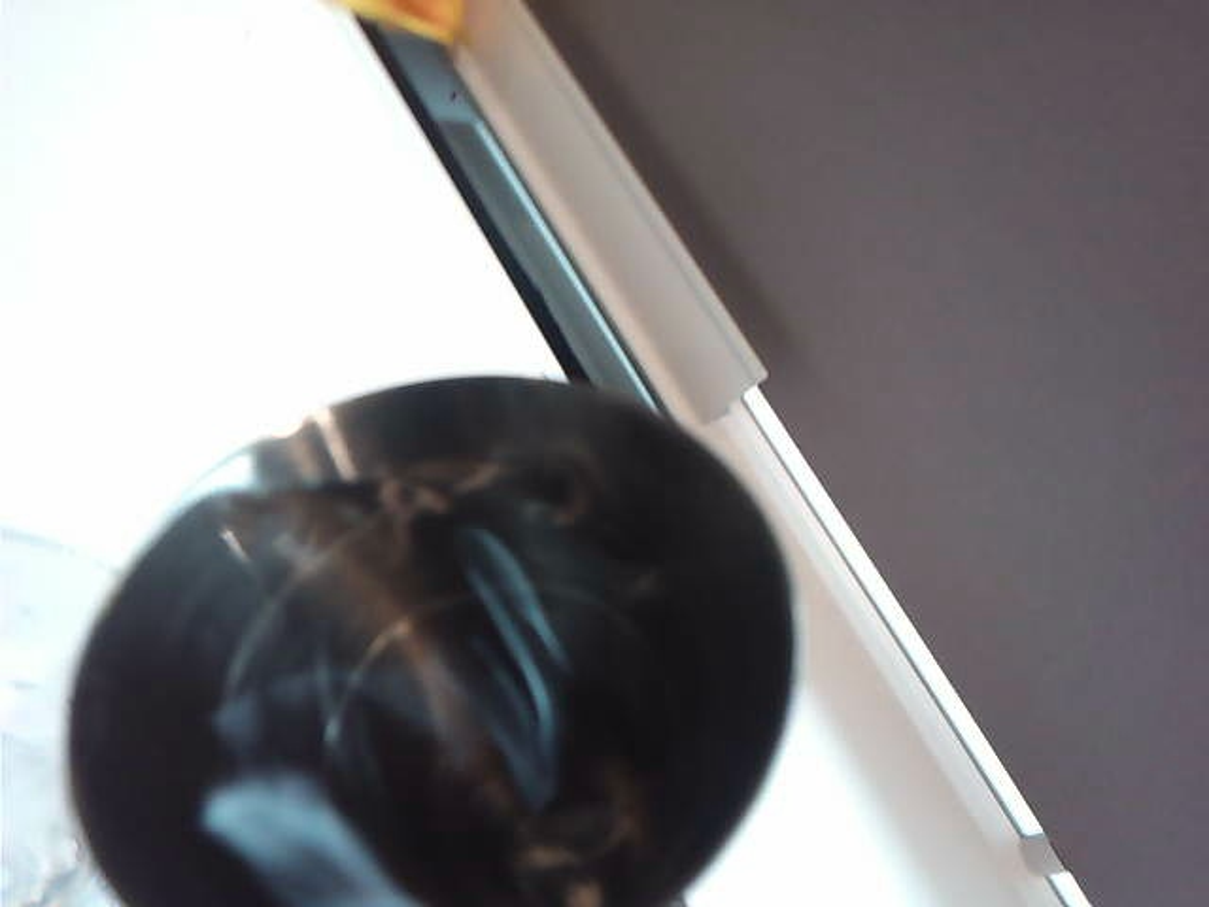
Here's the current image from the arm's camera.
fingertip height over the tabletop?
Roughly 23.3 cm
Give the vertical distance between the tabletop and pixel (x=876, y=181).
Roughly 16.4 cm
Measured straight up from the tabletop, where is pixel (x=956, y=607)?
Roughly 5.6 cm
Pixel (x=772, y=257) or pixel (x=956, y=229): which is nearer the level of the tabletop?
Pixel (x=772, y=257)
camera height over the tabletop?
Roughly 32.0 cm
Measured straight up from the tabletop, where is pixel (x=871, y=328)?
Roughly 11.3 cm
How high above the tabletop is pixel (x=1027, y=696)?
Roughly 6.1 cm
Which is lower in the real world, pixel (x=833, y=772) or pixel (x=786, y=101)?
Pixel (x=833, y=772)
